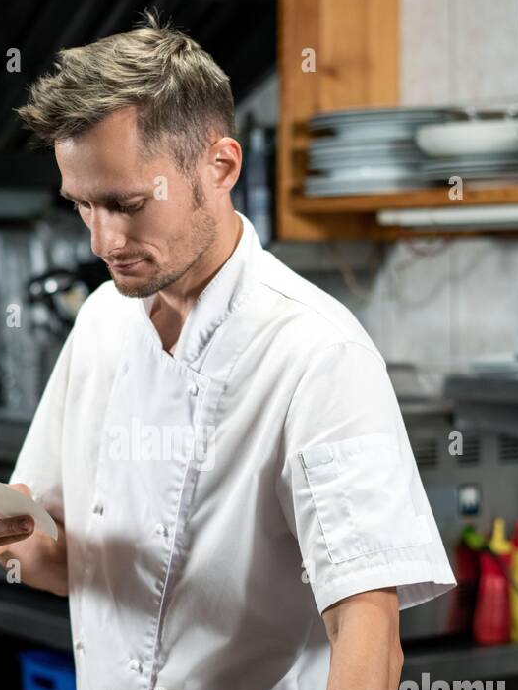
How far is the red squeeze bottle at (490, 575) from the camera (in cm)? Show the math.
Edge pixels: (496, 519), (496, 645)
Actual span ≈ 25.4 cm
Span in pixels = 645 - 519 = 126 px
Focal length ≈ 1570 px
Distance = focal length · actual span / span in pixels = 1570 · 25.4 / 126 = 316.5 cm
